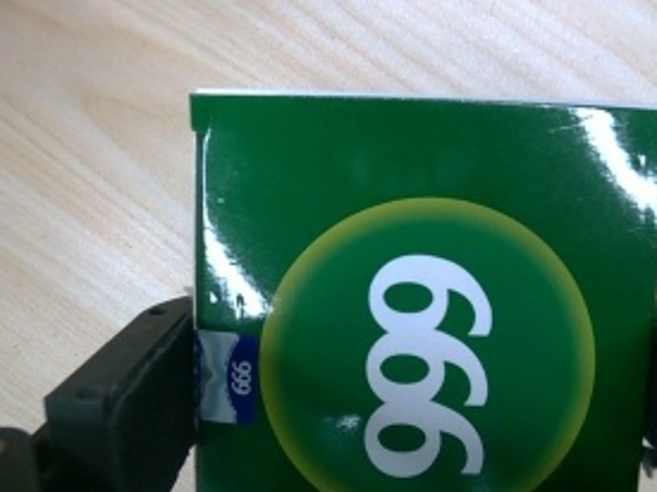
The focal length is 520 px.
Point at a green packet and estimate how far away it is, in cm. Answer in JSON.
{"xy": [428, 230], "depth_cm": 7.4}
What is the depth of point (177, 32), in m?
0.150
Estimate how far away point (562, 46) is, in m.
0.149
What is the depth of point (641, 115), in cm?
7.2
